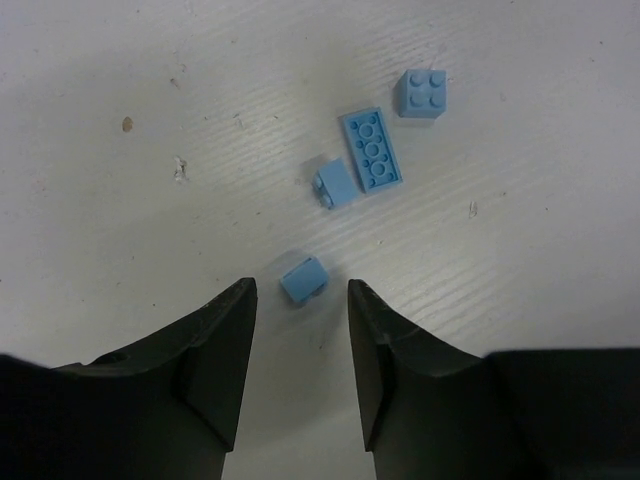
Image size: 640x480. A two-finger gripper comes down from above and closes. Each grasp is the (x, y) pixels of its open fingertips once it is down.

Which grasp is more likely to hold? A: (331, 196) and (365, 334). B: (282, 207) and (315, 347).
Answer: B

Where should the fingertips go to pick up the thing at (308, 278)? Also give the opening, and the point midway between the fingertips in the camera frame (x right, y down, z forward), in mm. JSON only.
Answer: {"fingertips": [[281, 242], [330, 315]], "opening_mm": 35, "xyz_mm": [-6, 13, 154]}

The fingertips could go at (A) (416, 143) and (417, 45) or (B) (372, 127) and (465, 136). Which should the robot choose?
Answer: A

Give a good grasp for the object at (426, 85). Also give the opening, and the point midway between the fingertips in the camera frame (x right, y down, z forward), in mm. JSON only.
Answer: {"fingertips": [[375, 92], [467, 96]], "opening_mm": 39, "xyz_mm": [41, -62, 160]}

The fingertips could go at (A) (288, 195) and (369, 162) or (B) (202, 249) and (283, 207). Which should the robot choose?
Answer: A

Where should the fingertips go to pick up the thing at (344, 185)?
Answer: [[292, 203], [371, 170]]

